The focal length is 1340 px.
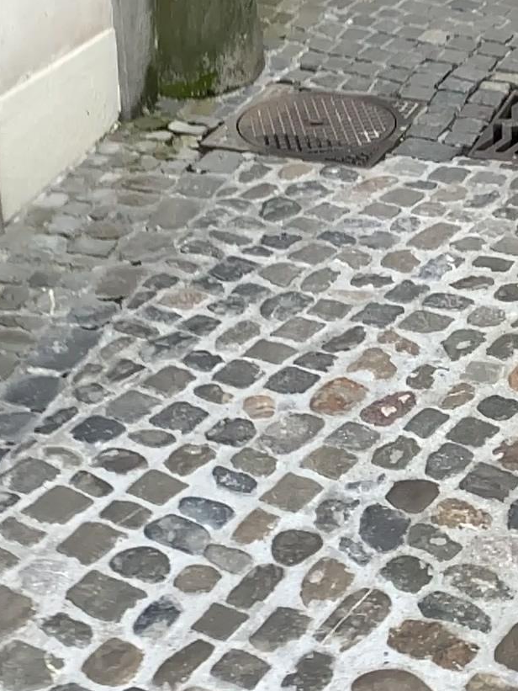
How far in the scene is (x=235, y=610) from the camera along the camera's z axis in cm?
212

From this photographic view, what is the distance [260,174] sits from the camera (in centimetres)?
362

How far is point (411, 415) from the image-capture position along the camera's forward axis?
2.56 meters

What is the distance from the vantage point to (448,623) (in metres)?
2.06

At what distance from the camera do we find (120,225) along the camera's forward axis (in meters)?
3.40

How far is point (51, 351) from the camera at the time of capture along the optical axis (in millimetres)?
2873

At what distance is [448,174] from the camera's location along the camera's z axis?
3.57m

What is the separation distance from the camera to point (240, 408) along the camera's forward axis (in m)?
2.63

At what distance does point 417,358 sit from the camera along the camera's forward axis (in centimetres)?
274
